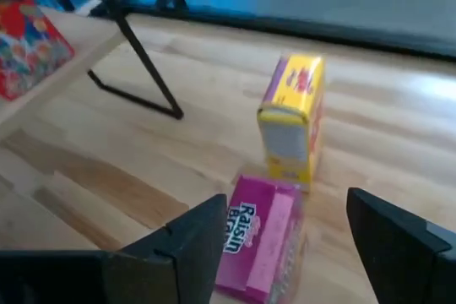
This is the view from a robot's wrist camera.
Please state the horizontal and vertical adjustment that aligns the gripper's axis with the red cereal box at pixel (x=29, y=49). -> 21.2 cm left, 5.7 cm up
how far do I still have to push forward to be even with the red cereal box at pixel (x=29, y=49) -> 15.5 cm
